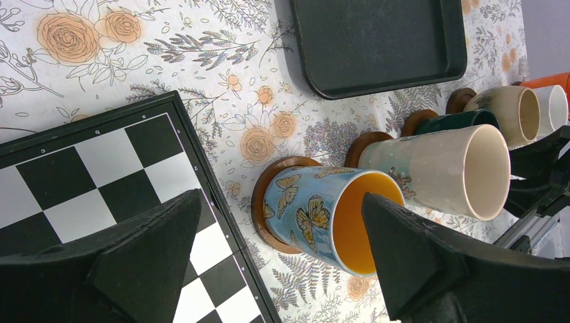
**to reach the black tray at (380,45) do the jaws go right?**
Yes

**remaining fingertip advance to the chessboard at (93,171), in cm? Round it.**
5 centimeters.

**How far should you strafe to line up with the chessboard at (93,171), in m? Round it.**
0.14 meters left or so.

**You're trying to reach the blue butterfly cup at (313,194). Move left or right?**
The blue butterfly cup at (313,194)? right.

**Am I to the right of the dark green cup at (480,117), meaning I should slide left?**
No

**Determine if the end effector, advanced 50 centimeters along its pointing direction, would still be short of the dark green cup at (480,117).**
No

